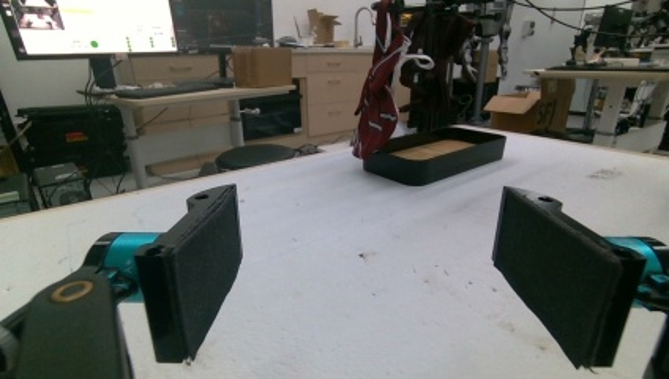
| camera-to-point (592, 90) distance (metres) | 3.51 |
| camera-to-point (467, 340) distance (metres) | 0.17 |
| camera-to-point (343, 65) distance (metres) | 2.97 |
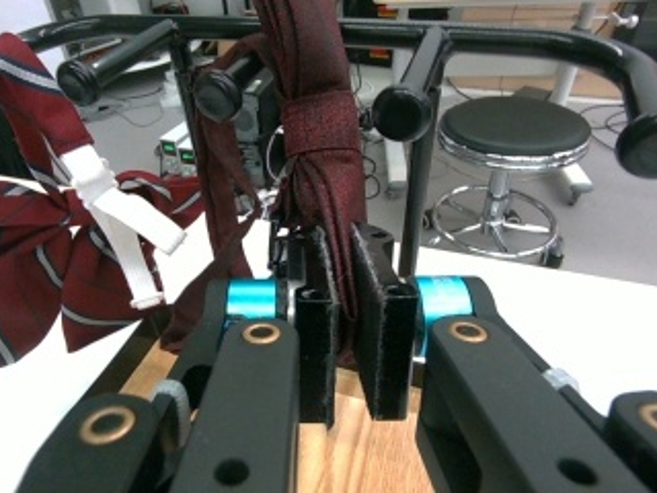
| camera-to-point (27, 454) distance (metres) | 0.22 |
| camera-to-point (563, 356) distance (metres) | 0.27 |
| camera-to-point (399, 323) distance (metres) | 0.08 |
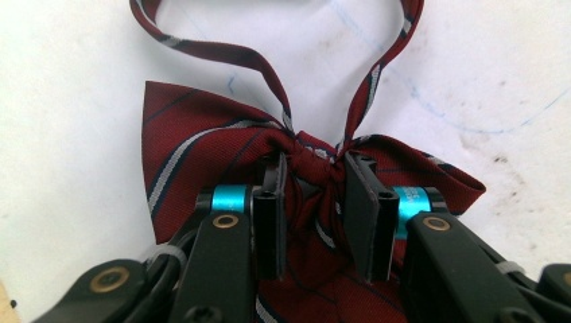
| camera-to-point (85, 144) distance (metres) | 0.13 |
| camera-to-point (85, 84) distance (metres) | 0.13 |
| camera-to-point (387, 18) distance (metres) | 0.13 |
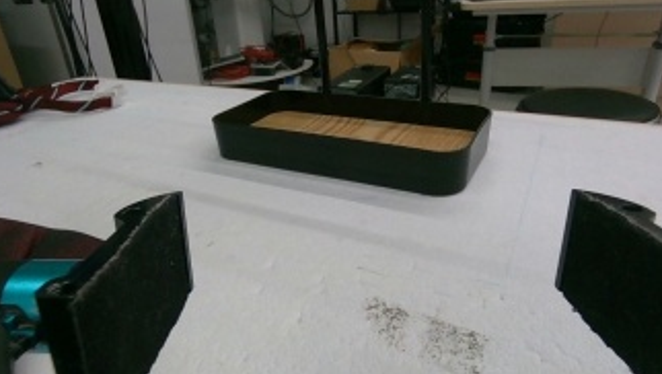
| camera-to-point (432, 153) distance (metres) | 0.26 |
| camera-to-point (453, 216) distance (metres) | 0.25 |
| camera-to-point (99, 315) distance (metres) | 0.06 |
